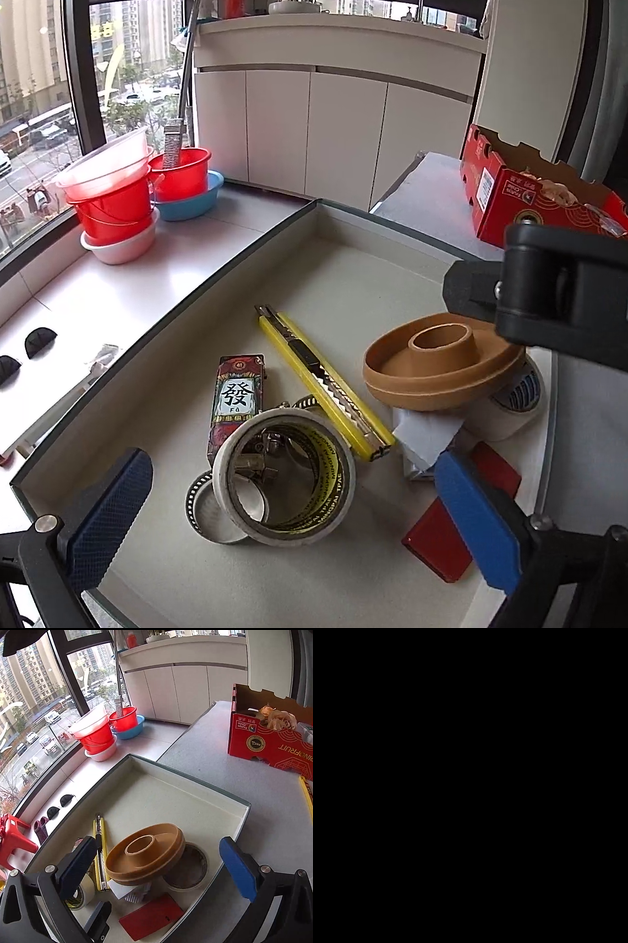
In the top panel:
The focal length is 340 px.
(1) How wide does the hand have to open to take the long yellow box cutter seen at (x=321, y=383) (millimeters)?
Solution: Approx. 17 millimeters
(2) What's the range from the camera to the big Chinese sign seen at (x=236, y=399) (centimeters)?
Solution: Approx. 15.2 centimeters
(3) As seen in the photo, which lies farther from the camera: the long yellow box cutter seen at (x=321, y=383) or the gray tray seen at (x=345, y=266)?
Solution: The gray tray
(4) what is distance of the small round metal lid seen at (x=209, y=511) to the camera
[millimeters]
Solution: Approx. 126 millimeters
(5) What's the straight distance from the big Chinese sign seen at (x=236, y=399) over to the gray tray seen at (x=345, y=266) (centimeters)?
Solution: Approx. 14.6 centimeters
